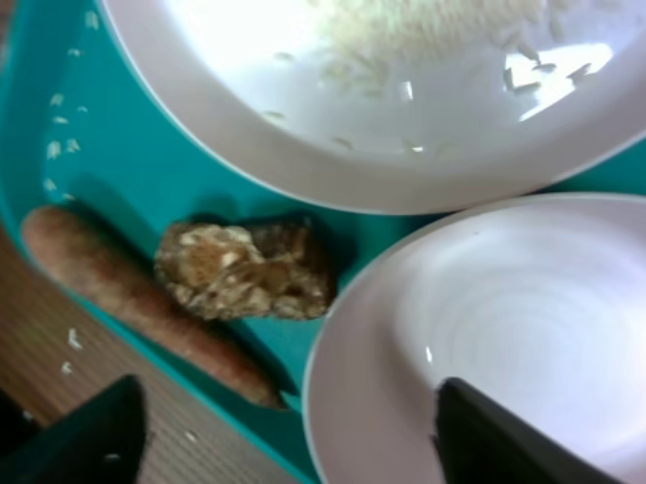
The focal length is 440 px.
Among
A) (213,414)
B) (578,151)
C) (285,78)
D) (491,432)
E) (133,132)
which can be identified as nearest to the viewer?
(491,432)

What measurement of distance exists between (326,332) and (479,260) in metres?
0.058

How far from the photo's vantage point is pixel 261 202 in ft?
0.516

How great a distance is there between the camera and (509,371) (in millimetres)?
147

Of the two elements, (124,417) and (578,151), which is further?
(578,151)

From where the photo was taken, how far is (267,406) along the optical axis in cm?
16.9

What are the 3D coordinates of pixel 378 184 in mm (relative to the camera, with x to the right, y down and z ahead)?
(16, -17, 130)

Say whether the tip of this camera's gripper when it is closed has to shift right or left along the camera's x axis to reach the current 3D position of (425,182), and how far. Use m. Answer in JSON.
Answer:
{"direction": "right", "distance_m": 0.037}

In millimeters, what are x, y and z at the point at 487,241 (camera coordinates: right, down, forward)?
(50, 0, 137)

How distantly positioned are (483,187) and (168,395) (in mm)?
164

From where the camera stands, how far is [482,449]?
75mm

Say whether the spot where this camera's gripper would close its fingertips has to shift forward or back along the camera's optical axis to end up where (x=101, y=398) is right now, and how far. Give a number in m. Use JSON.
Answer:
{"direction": "back", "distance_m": 0.018}

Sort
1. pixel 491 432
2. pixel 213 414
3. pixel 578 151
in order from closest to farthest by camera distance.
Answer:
1. pixel 491 432
2. pixel 578 151
3. pixel 213 414

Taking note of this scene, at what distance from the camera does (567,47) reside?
11.7 cm

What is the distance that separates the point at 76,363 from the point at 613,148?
233mm

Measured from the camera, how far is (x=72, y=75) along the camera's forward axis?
16.5 cm

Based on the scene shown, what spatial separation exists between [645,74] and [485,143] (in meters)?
0.038

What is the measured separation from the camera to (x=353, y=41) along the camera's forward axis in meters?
0.129

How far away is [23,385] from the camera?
0.224 meters

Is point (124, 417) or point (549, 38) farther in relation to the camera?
point (549, 38)

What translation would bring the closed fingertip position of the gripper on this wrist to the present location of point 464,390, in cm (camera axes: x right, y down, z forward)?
(3.5, -0.6, -0.8)

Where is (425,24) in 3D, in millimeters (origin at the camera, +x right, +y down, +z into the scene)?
(28, -60, 122)

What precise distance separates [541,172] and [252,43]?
0.094 metres

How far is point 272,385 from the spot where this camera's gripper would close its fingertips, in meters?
0.079

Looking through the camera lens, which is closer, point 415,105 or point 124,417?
point 124,417

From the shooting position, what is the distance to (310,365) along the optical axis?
0.113 meters

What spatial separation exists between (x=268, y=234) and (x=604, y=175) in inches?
3.80
